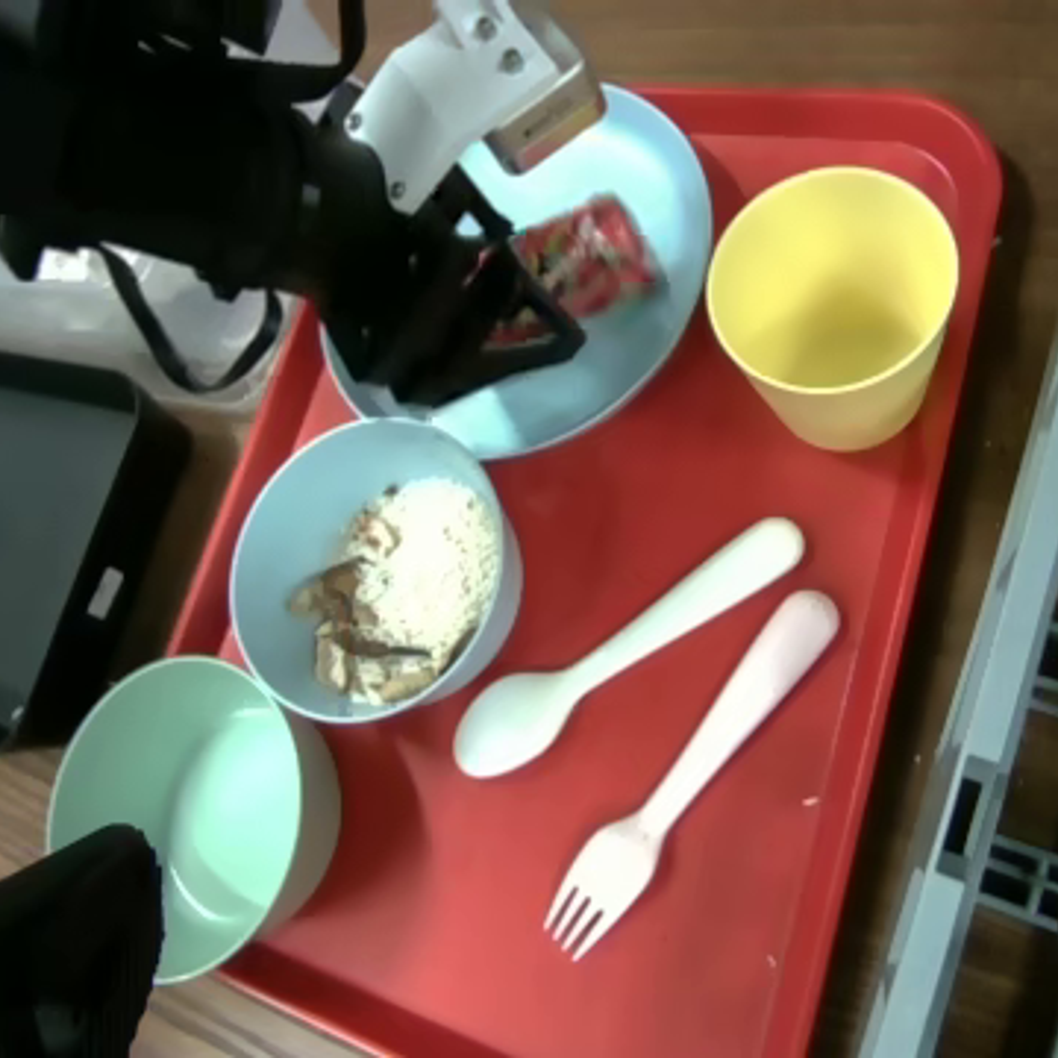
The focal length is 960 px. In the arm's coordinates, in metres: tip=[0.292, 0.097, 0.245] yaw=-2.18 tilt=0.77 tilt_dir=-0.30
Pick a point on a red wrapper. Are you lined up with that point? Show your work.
Red wrapper: at (583, 251)
Where the gripper would land if lowered straight down: (823, 839)
Gap right in the image: about -0.081 m
Gap up in the image: about 0.228 m
Image right, in the arm's axes = (cos(yaw), sin(yaw)) = (cos(-2.18), sin(-2.18)) = (-0.572, -0.820)
Image up, in the arm's axes = (-sin(yaw), cos(yaw)) = (0.820, -0.572)
Move = gap right * image right + gap up * image up = -0.081 * (-0.572, -0.820) + 0.228 * (0.820, -0.572) = (0.233, -0.064) m
Target = tip + move = (0.292, 0.097) + (0.233, -0.064) = (0.525, 0.033) m
Length of the move = sqrt(0.233^2 + (-0.064)^2) = 0.242 m
Lined up (within 0.02 m)? 0.242 >= 0.02, so no
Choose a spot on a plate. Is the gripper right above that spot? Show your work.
Plate: at (630, 160)
Where the gripper would land if lowered straight down: (823, 839)
Gap right in the image: about -0.067 m
Gap up in the image: about 0.287 m
Image right, in the arm's axes = (cos(yaw), sin(yaw)) = (cos(-2.18), sin(-2.18)) = (-0.572, -0.820)
Image up, in the arm's axes = (-sin(yaw), cos(yaw)) = (0.820, -0.572)
Move = gap right * image right + gap up * image up = -0.067 * (-0.572, -0.820) + 0.287 * (0.820, -0.572) = (0.274, -0.109) m
Target = tip + move = (0.292, 0.097) + (0.274, -0.109) = (0.566, -0.012) m
Length of the move = sqrt(0.274^2 + (-0.109)^2) = 0.295 m
Lined up (within 0.02 m)? 0.295 >= 0.02, so no
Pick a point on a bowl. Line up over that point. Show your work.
Bowl: at (198, 765)
Where the gripper would land if lowered straight down: (823, 839)
Gap right in the image: about -0.265 m
Gap up in the image: about 0.027 m
Image right, in the arm's axes = (cos(yaw), sin(yaw)) = (cos(-2.18), sin(-2.18)) = (-0.572, -0.820)
Image up, in the arm's axes = (-sin(yaw), cos(yaw)) = (0.820, -0.572)
Move = gap right * image right + gap up * image up = -0.265 * (-0.572, -0.820) + 0.027 * (0.820, -0.572) = (0.174, 0.202) m
Target = tip + move = (0.292, 0.097) + (0.174, 0.202) = (0.466, 0.299) m
Length of the move = sqrt(0.174^2 + 0.202^2) = 0.267 m
Lined up before moving (within 0.02 m)? 0.267 >= 0.02, so no
